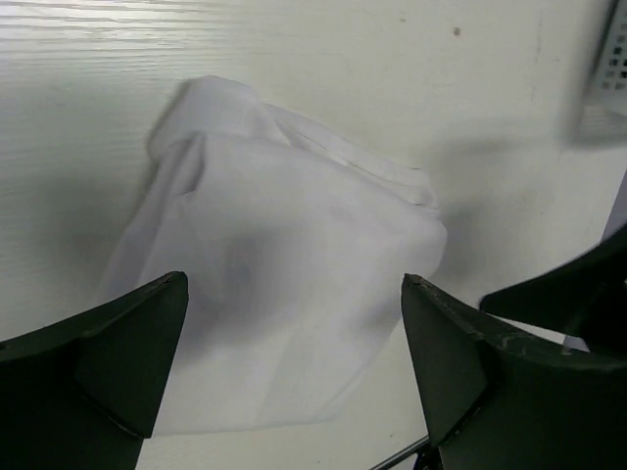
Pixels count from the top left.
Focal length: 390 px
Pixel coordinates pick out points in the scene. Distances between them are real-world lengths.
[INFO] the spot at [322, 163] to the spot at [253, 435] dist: 25 centimeters
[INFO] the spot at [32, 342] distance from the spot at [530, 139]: 43 centimeters
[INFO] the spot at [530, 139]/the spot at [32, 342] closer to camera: The spot at [32, 342]
